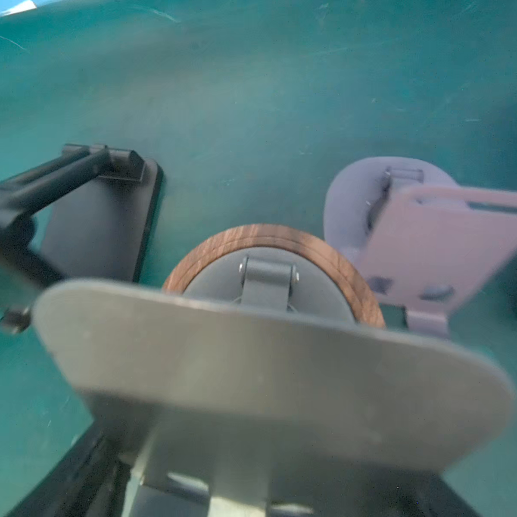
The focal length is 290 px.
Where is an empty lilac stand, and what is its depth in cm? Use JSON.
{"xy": [443, 241], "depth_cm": 12.1}
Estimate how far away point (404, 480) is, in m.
0.056
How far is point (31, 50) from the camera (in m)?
0.253
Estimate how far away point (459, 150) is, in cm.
18.4
